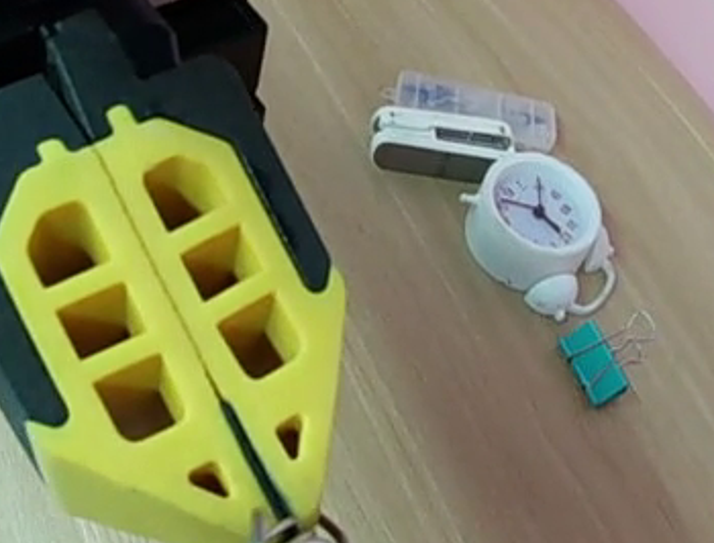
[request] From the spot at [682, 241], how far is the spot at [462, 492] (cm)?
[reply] Around 28 cm.
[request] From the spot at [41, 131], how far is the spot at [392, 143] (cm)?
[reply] Around 48 cm.
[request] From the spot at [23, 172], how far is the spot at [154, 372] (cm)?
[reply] Around 3 cm.
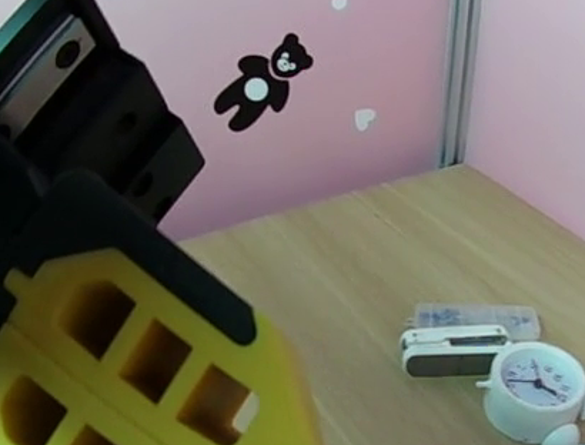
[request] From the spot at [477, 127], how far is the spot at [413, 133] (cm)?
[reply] Around 10 cm.
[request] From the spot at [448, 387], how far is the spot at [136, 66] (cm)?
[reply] Around 47 cm.
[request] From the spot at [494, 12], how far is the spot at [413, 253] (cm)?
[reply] Around 39 cm.
